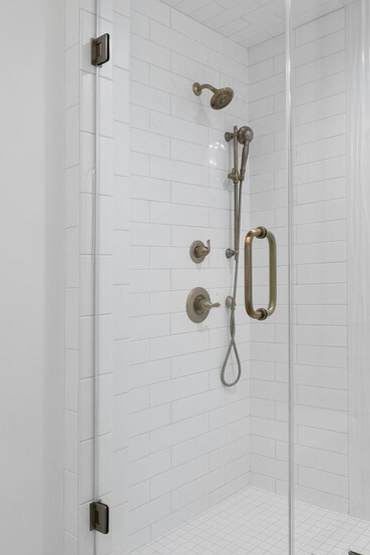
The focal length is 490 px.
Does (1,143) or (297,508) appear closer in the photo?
(297,508)

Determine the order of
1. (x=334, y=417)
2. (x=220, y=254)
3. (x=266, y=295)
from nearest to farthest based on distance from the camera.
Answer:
(x=334, y=417)
(x=266, y=295)
(x=220, y=254)

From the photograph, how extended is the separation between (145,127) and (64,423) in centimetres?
105

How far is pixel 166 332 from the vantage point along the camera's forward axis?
5.73 ft

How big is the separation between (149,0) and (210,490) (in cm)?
173

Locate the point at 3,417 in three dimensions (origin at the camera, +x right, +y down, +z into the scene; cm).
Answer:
(-54, 42, 145)

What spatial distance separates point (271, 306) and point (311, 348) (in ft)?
0.69

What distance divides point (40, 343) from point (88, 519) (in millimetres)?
602

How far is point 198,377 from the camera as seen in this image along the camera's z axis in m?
1.73

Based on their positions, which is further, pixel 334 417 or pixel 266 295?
pixel 266 295

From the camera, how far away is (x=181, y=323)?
174 centimetres

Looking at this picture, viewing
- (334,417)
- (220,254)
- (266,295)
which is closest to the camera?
(334,417)

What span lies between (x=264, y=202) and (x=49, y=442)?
102cm

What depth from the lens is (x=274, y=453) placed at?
4.51ft

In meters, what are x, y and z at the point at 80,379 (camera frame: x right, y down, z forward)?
(-0.34, 0.34, 1.58)

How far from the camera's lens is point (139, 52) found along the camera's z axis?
176 centimetres

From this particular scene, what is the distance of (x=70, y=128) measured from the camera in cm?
166

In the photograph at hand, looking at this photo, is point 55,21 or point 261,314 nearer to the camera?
point 261,314

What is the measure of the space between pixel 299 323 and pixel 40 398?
2.85 feet

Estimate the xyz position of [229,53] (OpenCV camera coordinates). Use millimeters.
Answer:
(144, -710, 1627)

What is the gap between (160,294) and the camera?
1.74 metres

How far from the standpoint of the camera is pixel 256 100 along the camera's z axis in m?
1.49

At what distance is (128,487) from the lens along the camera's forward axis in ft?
5.48
